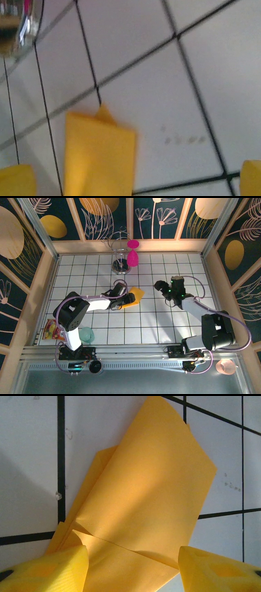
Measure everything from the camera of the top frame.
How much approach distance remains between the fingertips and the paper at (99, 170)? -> Still 0.122 metres.
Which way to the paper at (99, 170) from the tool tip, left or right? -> Left!
